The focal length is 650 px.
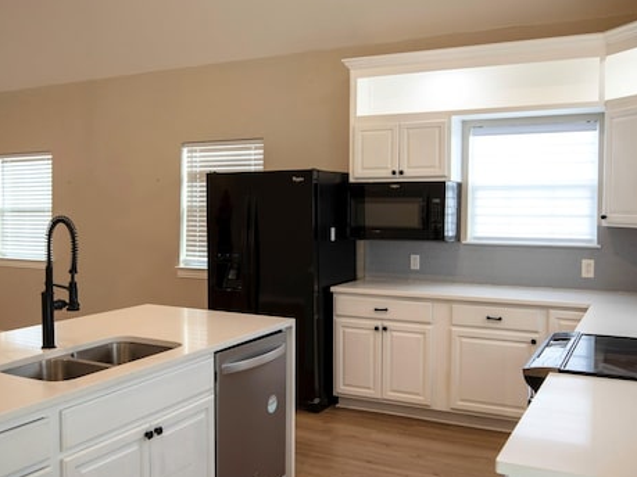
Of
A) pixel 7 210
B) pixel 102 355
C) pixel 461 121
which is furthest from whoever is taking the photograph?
pixel 7 210

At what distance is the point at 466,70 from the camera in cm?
453

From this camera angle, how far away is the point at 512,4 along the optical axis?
4.36 metres

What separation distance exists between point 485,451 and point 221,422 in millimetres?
1809

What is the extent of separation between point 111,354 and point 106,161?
3.88 m

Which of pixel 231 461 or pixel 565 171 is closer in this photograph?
pixel 231 461

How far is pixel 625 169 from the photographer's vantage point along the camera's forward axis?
3.77m

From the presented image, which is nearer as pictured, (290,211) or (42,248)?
(290,211)

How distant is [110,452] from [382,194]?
9.41ft

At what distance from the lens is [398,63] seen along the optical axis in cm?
453

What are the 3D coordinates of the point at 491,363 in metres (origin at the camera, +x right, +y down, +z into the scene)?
(1.08, 0.78, 4.10)

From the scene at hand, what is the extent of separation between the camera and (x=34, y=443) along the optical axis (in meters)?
1.86

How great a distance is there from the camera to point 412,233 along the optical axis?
448 centimetres

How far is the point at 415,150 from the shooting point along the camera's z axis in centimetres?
448

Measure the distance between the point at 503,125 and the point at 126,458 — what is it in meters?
3.41

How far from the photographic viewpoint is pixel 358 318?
176 inches

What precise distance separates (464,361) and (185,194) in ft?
9.69

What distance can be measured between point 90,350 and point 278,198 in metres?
2.07

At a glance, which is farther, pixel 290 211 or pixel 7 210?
pixel 7 210

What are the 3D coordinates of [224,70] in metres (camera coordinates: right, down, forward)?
(-0.82, -1.46, 5.57)

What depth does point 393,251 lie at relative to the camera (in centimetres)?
498

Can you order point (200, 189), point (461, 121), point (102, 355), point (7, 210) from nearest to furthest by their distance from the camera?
1. point (102, 355)
2. point (461, 121)
3. point (200, 189)
4. point (7, 210)

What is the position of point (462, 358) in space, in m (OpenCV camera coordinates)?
(0.91, 0.76, 4.17)
